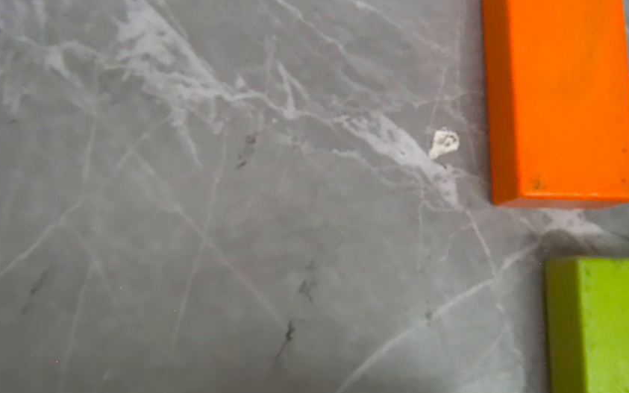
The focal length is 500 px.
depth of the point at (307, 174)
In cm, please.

11.2

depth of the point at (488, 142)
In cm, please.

11.6

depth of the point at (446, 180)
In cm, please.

11.4

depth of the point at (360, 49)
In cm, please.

11.7

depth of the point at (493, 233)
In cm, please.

11.3

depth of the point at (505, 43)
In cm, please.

10.7

